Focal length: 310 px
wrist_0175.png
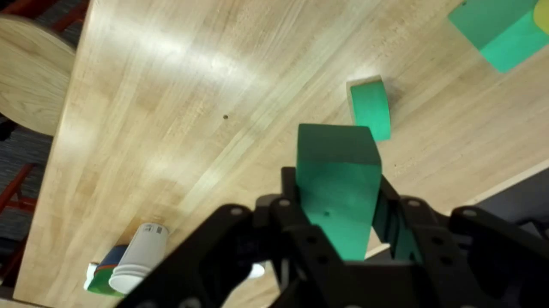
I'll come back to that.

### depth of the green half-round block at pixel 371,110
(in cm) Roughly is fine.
35 cm

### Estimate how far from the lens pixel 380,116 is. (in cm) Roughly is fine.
35 cm

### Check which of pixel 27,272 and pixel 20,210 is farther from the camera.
pixel 20,210

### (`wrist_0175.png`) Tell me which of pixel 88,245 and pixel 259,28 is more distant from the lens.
pixel 88,245

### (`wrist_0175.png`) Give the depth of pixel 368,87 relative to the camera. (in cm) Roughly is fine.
35 cm

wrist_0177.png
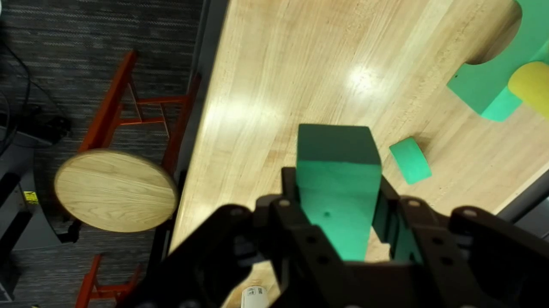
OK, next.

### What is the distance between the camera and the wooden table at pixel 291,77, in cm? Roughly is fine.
39 cm

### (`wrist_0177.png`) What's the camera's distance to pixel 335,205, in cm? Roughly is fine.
15 cm

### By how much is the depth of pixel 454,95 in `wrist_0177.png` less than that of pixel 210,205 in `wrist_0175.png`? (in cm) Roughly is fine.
12 cm

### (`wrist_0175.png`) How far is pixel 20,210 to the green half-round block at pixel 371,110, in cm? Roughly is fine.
286 cm

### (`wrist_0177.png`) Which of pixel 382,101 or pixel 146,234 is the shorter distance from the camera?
pixel 382,101

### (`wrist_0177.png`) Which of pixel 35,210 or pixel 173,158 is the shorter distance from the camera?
pixel 173,158

